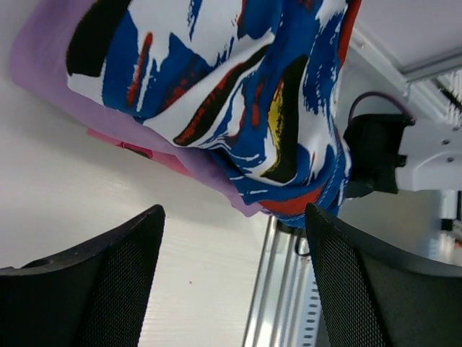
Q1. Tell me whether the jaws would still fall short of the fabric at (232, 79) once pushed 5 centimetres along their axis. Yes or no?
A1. yes

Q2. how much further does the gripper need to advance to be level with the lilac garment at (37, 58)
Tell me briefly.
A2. Around 12.1 centimetres to go.

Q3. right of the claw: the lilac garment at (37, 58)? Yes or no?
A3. no

